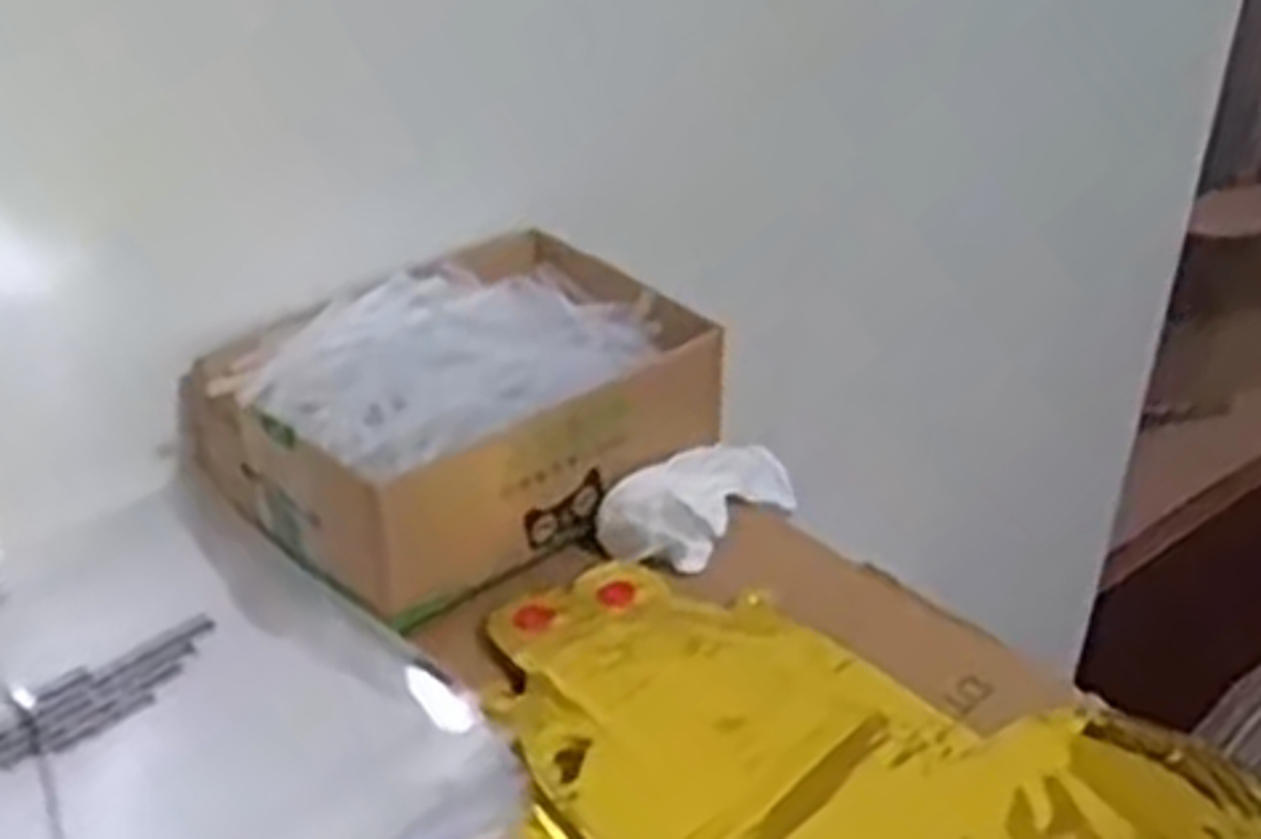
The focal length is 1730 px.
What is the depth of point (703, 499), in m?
0.709
